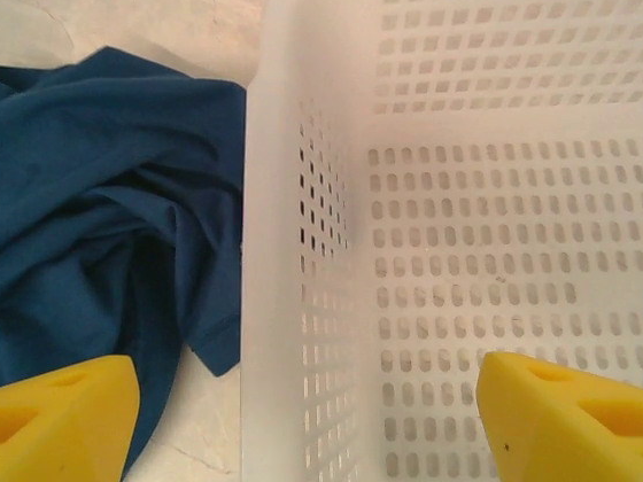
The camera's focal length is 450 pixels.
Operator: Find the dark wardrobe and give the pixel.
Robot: no dark wardrobe in this image
